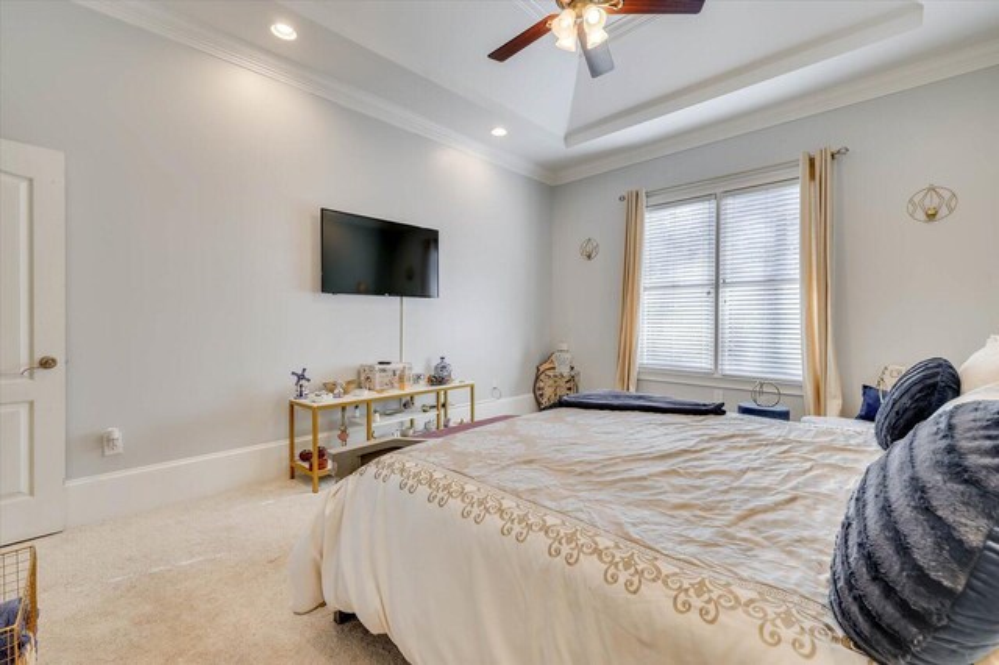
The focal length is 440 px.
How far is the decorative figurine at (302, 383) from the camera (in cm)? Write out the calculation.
Endpoints: (300, 369), (305, 398)
True size ≈ 21.7 cm
Size in pixels = √((305 - 300)² + (398 - 369)²) = 29 px
Depth = focal length · true size / size in pixels = 440 · 21.7 / 29 = 329.2 cm
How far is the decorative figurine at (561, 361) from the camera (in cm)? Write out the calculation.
Endpoints: (558, 344), (568, 375)
True size ≈ 38.1 cm
Size in pixels = √((568 - 558)² + (375 - 344)²) = 33 px
Depth = focal length · true size / size in pixels = 440 · 38.1 / 33 = 508.0 cm
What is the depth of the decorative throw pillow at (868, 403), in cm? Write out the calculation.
Endpoints: (872, 385), (865, 421)
True size ≈ 23.8 cm
Size in pixels = √((872 - 865)² + (421 - 385)²) = 37 px
Depth = focal length · true size / size in pixels = 440 · 23.8 / 37 = 283.0 cm
